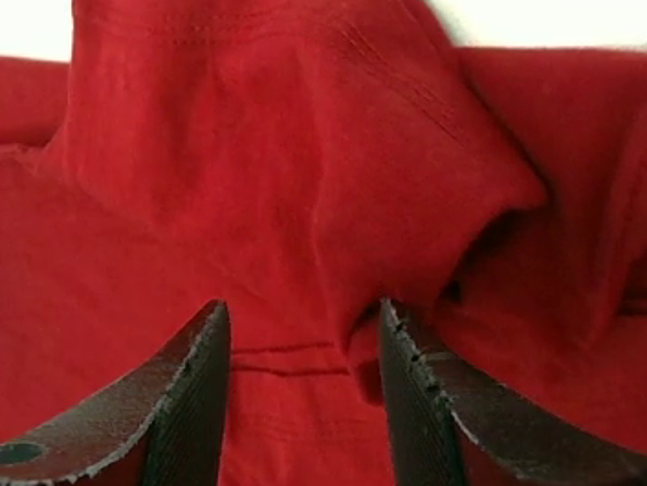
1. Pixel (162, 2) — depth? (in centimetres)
Estimated at 20.7 cm.
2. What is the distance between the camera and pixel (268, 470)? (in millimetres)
It's roughly 267 mm from the lens.
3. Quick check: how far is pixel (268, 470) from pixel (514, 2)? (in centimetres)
~18.3 cm
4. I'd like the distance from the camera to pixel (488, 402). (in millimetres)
The camera is 98 mm from pixel (488, 402).
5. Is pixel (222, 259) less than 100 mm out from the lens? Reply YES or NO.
NO
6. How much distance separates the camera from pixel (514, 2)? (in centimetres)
The camera is 16.8 cm from pixel (514, 2).
